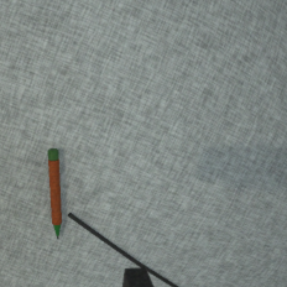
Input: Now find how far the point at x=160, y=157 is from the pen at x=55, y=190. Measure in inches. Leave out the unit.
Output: 3.8
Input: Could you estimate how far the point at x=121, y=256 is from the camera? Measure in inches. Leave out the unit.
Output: 12.3
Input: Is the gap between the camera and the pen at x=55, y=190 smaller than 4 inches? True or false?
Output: False.
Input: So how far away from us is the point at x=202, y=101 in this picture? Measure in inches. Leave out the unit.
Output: 11.2
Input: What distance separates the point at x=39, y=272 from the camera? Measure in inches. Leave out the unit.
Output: 11.8
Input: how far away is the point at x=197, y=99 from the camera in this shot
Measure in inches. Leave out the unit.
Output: 11.2
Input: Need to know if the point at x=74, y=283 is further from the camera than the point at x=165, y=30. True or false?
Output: True.
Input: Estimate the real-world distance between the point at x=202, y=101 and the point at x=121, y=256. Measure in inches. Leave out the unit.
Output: 6.6
